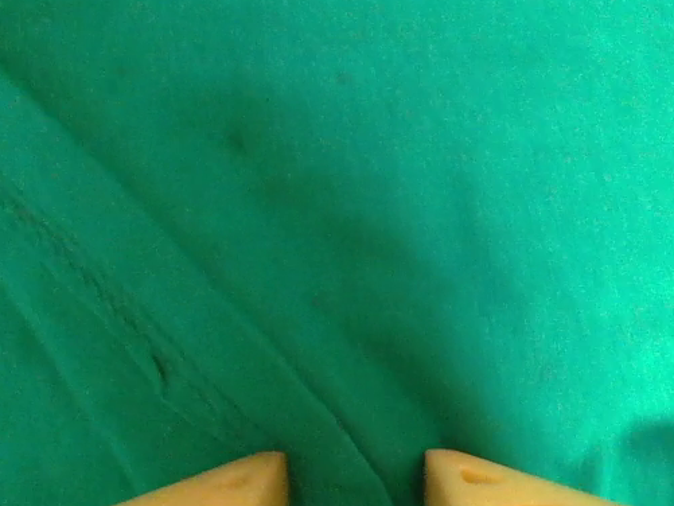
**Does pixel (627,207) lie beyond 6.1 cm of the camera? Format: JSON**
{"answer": true}

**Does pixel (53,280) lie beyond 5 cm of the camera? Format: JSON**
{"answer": true}

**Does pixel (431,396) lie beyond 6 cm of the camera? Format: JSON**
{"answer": true}

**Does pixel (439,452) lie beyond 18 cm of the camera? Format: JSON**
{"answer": false}

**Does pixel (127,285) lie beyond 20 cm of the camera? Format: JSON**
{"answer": false}

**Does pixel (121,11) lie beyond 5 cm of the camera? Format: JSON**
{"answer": true}

